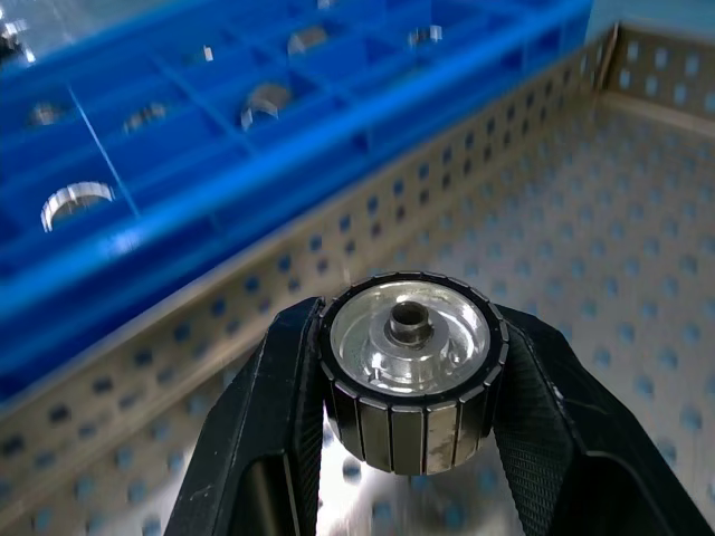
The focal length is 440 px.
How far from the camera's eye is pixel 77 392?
0.142m

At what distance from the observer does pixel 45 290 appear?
0.134m

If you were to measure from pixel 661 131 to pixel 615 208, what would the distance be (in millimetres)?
72

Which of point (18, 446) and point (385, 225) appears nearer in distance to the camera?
point (18, 446)

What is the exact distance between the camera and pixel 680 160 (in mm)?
220

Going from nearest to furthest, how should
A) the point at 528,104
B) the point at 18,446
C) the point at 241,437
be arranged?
the point at 241,437, the point at 18,446, the point at 528,104

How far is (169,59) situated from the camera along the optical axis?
311 millimetres

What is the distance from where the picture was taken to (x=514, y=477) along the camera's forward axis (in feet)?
0.248

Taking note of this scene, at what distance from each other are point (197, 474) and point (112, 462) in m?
0.128

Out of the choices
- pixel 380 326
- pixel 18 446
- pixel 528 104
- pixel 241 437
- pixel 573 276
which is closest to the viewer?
pixel 241 437

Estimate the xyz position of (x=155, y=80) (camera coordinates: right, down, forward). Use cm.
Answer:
(-12.2, -11.7, 27.0)

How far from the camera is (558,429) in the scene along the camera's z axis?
0.061 metres

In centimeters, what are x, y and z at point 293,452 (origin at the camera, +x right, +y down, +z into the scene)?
(-0.8, 2.4, 5.8)

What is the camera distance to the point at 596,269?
0.184 metres

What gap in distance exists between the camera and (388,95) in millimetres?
182

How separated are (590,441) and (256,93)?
0.235 m

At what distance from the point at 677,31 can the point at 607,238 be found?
0.121 metres

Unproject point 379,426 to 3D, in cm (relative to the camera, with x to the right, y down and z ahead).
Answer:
(0.4, 2.7, 7.6)

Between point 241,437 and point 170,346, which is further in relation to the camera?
point 170,346

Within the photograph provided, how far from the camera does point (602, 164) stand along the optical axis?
225mm

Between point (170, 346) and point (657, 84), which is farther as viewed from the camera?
point (657, 84)

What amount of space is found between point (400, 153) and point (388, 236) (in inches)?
1.49

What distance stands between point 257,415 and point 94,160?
212mm
